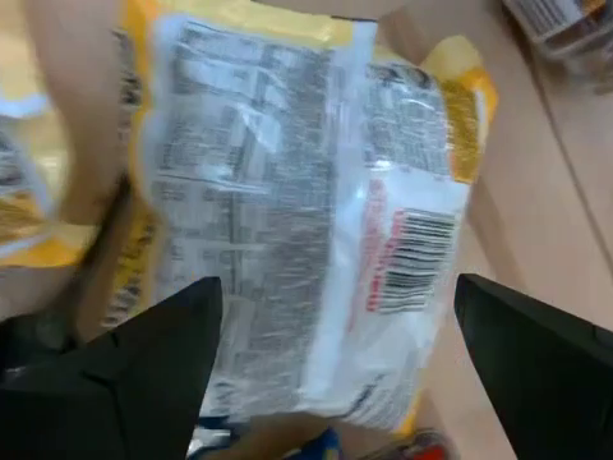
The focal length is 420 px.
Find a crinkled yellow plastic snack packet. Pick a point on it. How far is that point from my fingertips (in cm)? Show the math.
Where the fingertips would meet: pixel (350, 299), depth ≈ 10.9 cm
Crinkled yellow plastic snack packet: pixel (307, 146), depth ≈ 10.8 cm
Ahead = object depth - fingertip depth = 10.8 - 10.9 = -0.1 cm
Right of the fingertips ≈ -1.1 cm
Down from the fingertips ≈ -4.0 cm
Total distance = √(ahead² + right² + down²) = √((-0.1)² + (-1.1)² + (-4.0)²) = 4.1 cm
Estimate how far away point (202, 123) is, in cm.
10.7
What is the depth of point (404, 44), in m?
0.15
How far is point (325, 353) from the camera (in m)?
0.11
